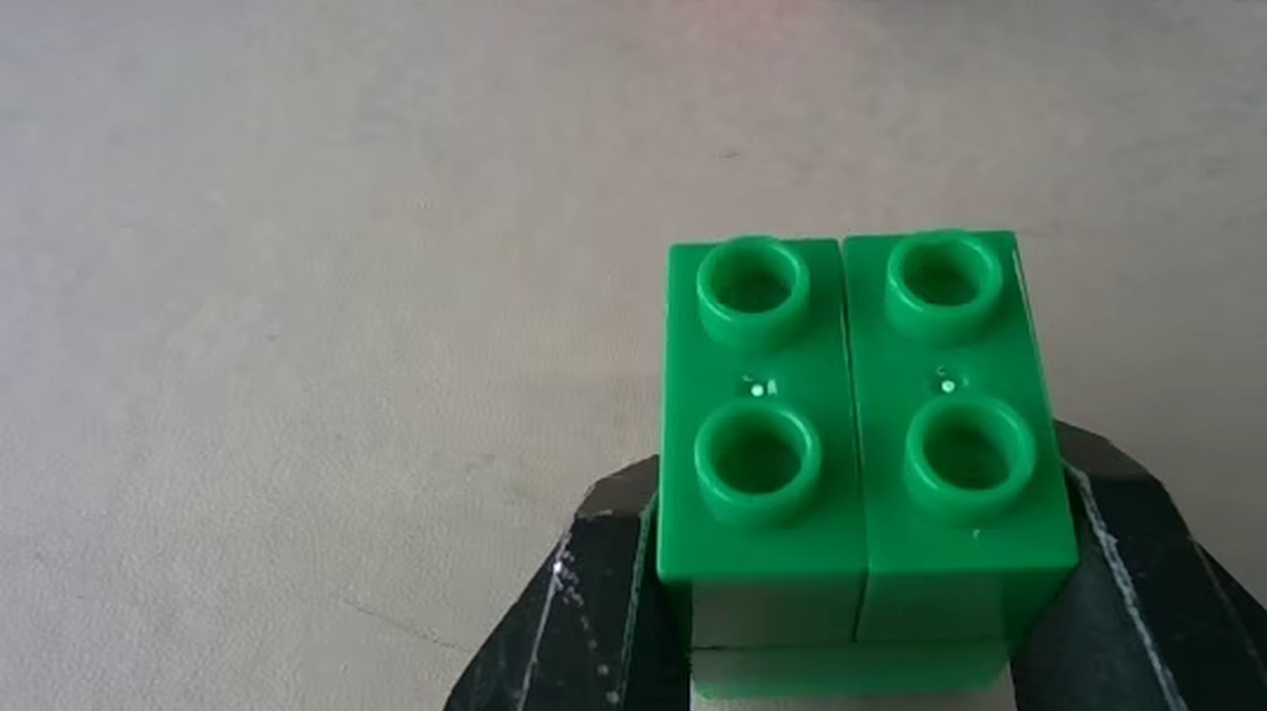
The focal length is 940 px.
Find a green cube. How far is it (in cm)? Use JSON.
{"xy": [761, 500], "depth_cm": 7.0}
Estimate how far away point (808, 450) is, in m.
0.07
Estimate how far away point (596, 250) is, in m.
0.13
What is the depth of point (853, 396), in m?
0.08
